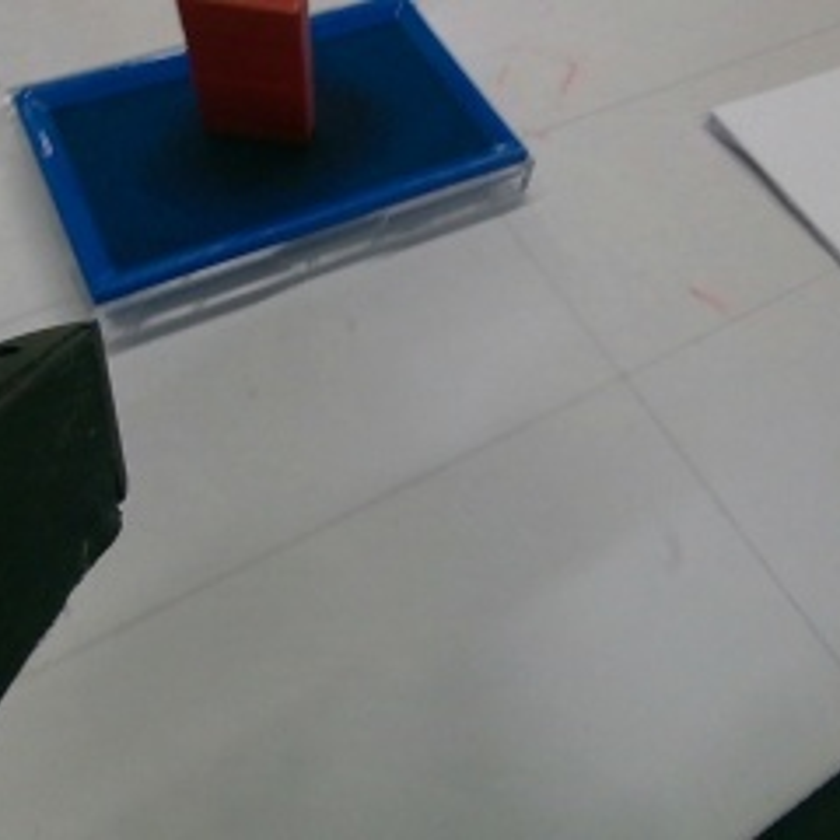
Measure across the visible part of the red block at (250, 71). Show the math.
Real size ≈ 3.2 cm
Endpoints: (194, 71), (313, 71)
Apparent size = 313 − 194 = 119 px
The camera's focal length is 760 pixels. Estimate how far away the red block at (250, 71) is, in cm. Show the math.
Depth = focal length × real size / apparent size = 760 × 3.2 / 119 = 20.4 cm
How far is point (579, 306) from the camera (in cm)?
22.4
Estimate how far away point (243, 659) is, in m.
0.168
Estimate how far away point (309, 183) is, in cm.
21.7
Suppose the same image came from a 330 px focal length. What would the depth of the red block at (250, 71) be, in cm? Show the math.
Depth = focal length × real size / apparent size = 330 × 3.2 / 119 = 8.9 cm
